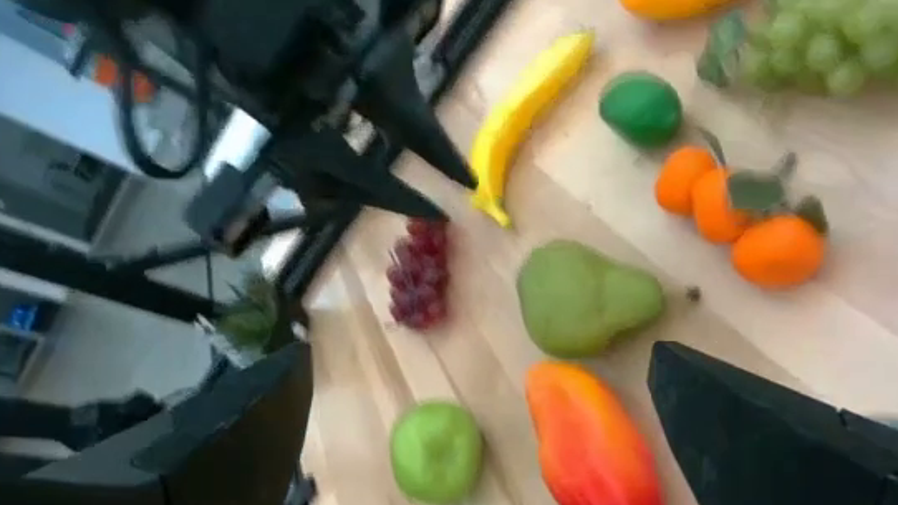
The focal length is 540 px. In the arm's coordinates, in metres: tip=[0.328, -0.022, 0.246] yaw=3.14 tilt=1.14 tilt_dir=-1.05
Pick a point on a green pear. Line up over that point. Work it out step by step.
Green pear: pixel (589, 298)
Going straight down, the gripper lands at: (842, 496)
Offset right in the picture: about -0.089 m
Offset up in the picture: about 0.127 m
Picture right, in the arm's axes = (cos(yaw), sin(yaw)) = (cos(3.14), sin(3.14)) = (-1.000, 0.002)
Picture up, in the arm's axes = (-sin(yaw), cos(yaw)) = (-0.002, -1.000)
Move = offset right * picture right + offset up * picture up = -0.089 * (-1.000, 0.002) + 0.127 * (-0.002, -1.000) = (0.089, -0.127) m
Target = tip + move = (0.328, -0.022) + (0.089, -0.127) = (0.417, -0.149) m
Distance to move = sqrt(0.089^2 + (-0.127)^2) = 0.155 m
Already lined up (within 0.02 m)? 0.155 >= 0.02, so no
